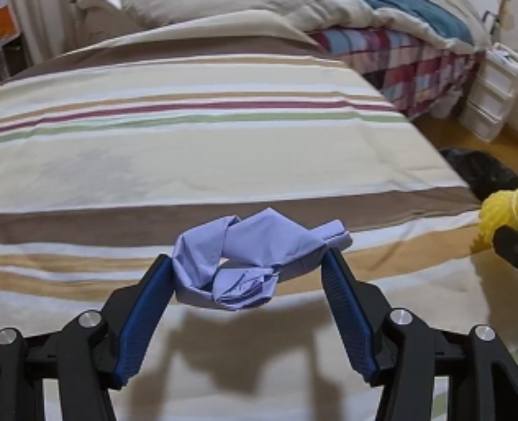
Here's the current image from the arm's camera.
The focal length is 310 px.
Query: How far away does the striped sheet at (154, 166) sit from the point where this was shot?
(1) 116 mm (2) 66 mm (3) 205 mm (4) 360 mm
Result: 3
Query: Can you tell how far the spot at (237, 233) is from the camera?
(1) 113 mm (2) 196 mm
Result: 1
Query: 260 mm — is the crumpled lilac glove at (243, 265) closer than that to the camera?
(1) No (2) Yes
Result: 2
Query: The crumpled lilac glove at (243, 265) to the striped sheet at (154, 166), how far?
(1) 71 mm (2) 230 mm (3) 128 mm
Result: 3
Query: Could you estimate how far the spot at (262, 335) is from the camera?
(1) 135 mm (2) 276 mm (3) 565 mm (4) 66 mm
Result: 1
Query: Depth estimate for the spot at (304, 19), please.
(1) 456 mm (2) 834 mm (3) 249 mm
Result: 1
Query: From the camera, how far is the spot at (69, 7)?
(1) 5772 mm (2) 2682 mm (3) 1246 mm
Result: 3
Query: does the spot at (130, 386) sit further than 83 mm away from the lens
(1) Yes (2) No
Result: 1
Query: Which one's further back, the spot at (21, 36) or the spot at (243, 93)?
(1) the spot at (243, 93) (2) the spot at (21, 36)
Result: 2
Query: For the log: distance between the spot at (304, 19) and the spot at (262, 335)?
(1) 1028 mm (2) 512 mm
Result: 2
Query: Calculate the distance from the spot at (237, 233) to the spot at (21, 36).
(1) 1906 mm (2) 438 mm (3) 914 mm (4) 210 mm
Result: 1
